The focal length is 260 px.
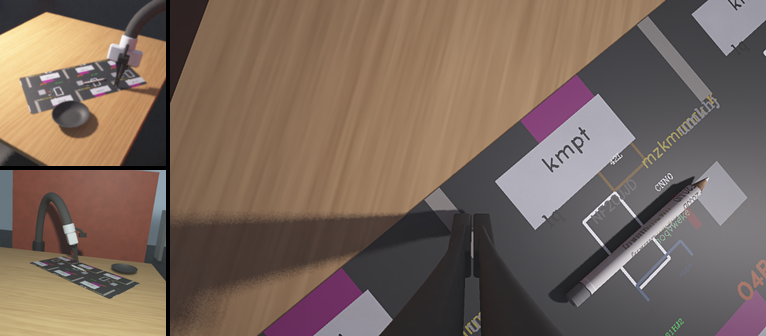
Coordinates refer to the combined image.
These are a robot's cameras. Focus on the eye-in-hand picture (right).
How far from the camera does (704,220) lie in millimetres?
160

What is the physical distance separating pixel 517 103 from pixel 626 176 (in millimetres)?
80

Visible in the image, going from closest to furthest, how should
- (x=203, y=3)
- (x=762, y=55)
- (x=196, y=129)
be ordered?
1. (x=196, y=129)
2. (x=762, y=55)
3. (x=203, y=3)

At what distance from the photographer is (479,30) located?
0.515 ft

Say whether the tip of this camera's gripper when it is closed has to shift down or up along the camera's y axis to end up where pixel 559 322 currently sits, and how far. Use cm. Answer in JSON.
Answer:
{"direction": "down", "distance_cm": 5.7}

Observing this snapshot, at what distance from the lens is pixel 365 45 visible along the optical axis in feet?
0.488

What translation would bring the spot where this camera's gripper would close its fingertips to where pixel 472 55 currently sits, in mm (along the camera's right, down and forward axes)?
(0, -98, 16)

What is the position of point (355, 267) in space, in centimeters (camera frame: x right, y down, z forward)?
(-5.9, 5.3, 13.7)

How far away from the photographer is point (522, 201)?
15.0cm

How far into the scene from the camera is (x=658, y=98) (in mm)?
165

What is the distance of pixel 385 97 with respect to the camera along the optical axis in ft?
0.484

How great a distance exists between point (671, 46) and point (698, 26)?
2.6cm

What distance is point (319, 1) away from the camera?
0.487 feet

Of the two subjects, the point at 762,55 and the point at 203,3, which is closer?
the point at 762,55

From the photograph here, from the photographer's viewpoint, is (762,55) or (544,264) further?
(762,55)

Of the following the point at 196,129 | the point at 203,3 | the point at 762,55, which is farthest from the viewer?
the point at 203,3

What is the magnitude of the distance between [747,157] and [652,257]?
0.094 meters

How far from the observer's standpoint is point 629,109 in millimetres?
162

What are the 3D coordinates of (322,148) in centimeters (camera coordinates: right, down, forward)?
(-7.9, -1.1, 14.1)

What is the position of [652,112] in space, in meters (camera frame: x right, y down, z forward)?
(0.116, -0.035, 0.163)

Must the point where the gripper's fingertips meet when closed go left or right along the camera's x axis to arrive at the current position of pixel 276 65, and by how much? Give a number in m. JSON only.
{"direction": "left", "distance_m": 0.108}

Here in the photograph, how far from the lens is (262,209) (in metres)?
0.136

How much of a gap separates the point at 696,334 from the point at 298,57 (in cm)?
28.0

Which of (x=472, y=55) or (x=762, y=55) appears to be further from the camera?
(x=762, y=55)

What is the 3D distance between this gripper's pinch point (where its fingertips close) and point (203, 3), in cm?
51.6

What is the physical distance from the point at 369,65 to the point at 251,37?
0.064 m

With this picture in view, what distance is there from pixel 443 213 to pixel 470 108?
0.207ft
